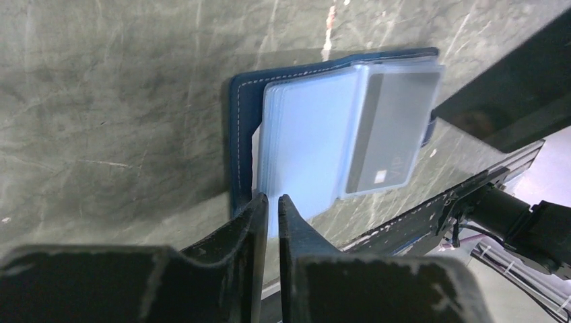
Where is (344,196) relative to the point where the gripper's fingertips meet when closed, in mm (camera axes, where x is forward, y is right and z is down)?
(56, 48, 6)

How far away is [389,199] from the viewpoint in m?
0.283

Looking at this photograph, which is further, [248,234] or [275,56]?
[275,56]

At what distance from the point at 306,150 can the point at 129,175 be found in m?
0.085

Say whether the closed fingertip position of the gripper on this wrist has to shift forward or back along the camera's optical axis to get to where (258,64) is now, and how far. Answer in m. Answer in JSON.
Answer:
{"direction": "back", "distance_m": 0.019}

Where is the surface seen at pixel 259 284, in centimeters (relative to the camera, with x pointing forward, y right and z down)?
(11.1, -1.0, 4.6)

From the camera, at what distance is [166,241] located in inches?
5.81

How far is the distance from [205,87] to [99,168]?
52 mm

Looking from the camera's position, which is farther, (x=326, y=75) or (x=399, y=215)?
(x=399, y=215)

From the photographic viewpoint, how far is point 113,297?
31mm

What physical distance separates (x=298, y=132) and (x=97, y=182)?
9.1cm

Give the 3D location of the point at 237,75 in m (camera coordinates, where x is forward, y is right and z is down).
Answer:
(0.126, -0.021, -0.038)

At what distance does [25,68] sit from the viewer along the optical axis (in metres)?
0.086

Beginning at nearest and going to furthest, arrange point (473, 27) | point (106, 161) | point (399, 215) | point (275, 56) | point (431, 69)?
point (106, 161) < point (275, 56) < point (431, 69) < point (473, 27) < point (399, 215)

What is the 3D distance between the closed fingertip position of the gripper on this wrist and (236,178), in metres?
0.021

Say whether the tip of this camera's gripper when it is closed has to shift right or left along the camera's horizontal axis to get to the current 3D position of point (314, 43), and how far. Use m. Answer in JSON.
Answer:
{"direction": "right", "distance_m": 0.021}

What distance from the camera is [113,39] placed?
0.095m

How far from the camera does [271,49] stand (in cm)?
13.0

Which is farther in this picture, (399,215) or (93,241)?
(399,215)

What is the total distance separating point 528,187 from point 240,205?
29.42 inches

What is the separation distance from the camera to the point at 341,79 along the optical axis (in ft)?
0.489

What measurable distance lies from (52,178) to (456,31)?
257 mm

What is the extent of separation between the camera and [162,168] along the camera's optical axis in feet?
0.417

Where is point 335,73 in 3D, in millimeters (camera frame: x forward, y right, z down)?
(148, 26, -46)

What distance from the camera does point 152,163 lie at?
0.404ft

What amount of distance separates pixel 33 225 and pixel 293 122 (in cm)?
11.3

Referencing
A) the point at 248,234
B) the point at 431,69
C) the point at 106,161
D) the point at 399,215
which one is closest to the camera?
the point at 248,234
